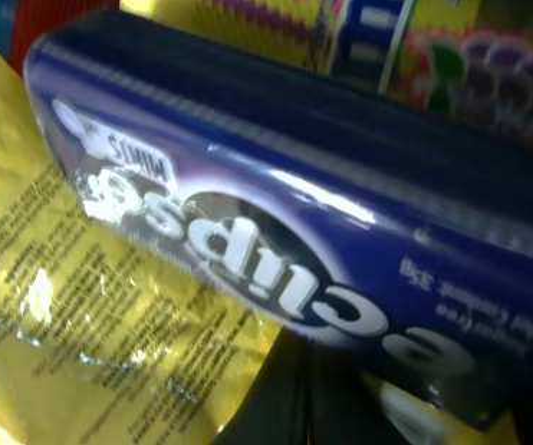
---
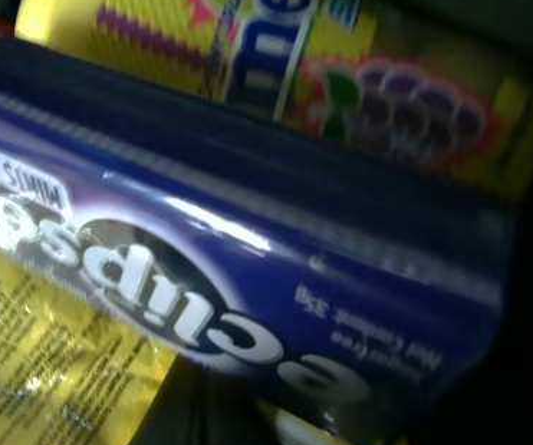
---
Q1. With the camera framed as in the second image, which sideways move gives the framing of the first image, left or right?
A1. left

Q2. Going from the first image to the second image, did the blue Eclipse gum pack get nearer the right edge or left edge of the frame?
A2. left edge

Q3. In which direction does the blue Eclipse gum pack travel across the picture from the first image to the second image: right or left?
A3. left

